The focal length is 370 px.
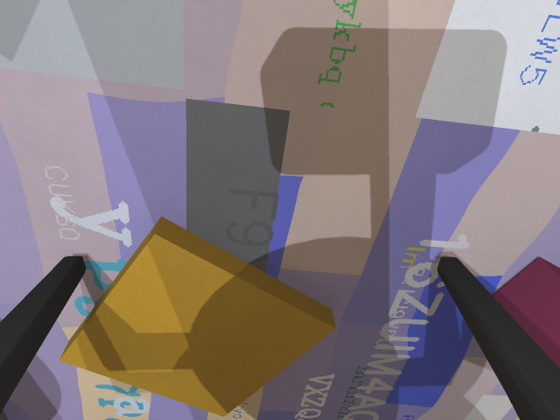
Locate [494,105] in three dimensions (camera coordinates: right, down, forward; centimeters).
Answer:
(5.3, -2.6, 9.0)

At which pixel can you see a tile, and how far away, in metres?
(196, 324), 0.117 metres

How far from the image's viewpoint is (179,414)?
0.526 ft

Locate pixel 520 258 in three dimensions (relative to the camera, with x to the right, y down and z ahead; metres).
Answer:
(0.078, 0.016, 0.119)

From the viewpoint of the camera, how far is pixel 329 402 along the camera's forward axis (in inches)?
6.35

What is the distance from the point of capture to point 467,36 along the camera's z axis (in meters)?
0.08

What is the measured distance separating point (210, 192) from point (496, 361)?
0.264 feet

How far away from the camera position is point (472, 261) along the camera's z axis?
0.12m

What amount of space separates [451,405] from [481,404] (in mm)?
14

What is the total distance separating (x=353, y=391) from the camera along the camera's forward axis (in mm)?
158

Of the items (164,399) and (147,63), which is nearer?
(147,63)

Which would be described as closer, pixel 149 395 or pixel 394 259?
pixel 394 259

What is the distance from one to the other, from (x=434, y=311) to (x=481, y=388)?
61 millimetres

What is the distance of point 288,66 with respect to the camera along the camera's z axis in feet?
0.27

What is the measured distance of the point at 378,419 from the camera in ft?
0.56

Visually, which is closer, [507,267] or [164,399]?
[507,267]

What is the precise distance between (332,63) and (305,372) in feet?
0.39

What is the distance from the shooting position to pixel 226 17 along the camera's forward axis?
77 millimetres
